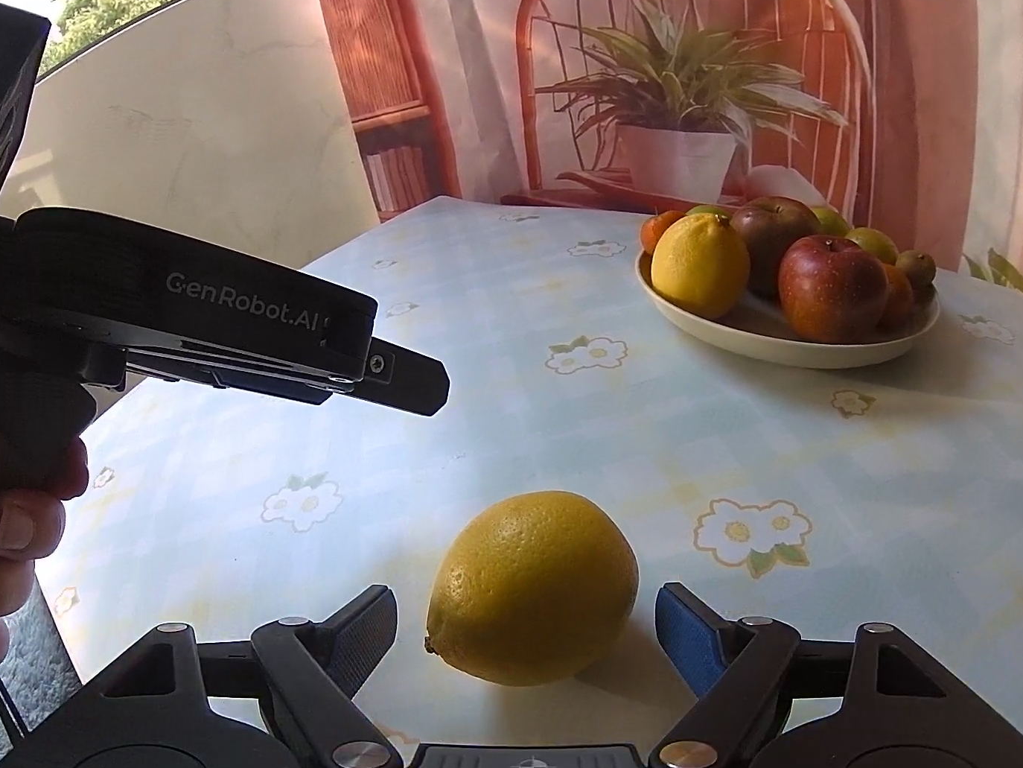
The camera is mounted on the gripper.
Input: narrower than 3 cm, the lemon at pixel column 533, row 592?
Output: No
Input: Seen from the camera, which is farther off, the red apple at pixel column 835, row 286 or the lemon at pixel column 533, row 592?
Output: The red apple
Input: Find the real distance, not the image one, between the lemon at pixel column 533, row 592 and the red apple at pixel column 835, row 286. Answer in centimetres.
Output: 21.3 cm
